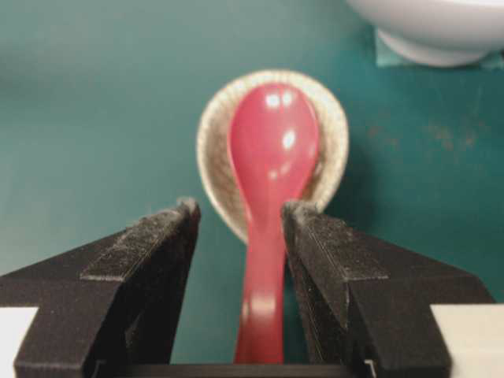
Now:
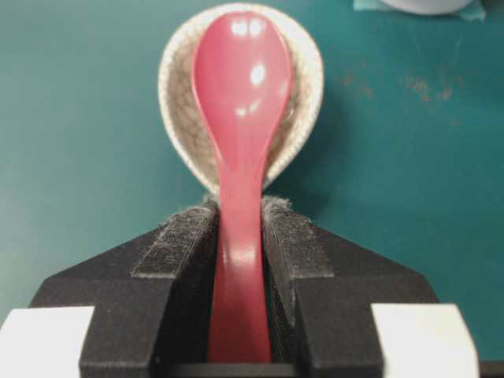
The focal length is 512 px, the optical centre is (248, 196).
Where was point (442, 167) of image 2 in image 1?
[468, 211]
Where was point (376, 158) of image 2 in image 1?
[403, 205]
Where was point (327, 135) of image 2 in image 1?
[356, 186]
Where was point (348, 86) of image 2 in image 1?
[374, 138]
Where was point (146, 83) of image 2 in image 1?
[187, 145]
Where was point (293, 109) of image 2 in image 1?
[321, 164]
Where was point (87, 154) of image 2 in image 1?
[135, 213]
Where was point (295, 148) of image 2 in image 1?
[323, 201]
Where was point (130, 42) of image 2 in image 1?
[172, 109]
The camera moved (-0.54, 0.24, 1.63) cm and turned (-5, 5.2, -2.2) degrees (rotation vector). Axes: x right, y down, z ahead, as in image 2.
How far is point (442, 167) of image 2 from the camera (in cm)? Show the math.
Match in image 1: (468, 211)
Lens distortion: small
Without the rotation = (468, 211) rotated by (5, -5.2, 2.2) degrees = (415, 174)
Disparity in x = 415 − 442 = -27 px
Pixels from centre = 415 − 248 = 167 px
Depth = (focal length × move right − pixels from centre × move ahead) / disparity = (512 × (-0.54) − 167 × 1.63) / (-27) = (-276.48 − 272.21) / (-27) = -548.69 / (-27) = 20.3 cm
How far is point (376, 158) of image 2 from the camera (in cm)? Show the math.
Match in image 1: (403, 205)
Lens distortion: small
Without the rotation = (403, 205) rotated by (5, -5.2, 2.2) degrees = (354, 165)
Disparity in x = 354 − 376 = -22 px
Pixels from centre = 354 − 248 = 106 px
Depth = (focal length × move right − pixels from centre × move ahead) / disparity = (512 × (-0.54) − 106 × 1.63) / (-22) = (-276.48 − 172.78) / (-22) = -449.26 / (-22) = 20.4 cm
